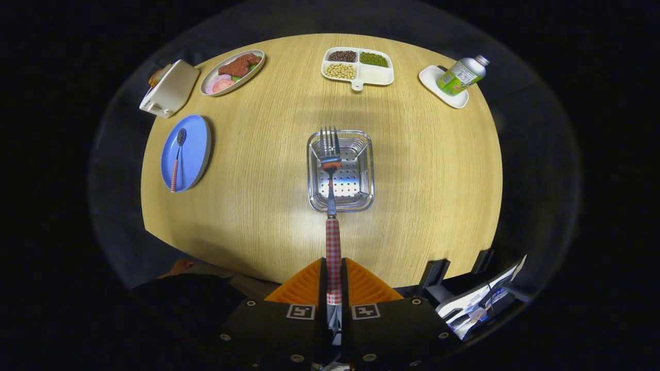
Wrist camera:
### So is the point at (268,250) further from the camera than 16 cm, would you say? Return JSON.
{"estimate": true}

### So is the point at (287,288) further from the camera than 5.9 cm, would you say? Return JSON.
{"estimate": true}

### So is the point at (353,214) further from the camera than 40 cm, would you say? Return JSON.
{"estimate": false}

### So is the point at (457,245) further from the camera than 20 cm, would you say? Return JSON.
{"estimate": true}

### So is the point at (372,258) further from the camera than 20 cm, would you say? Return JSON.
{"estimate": true}

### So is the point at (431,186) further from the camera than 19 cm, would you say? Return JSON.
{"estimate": true}

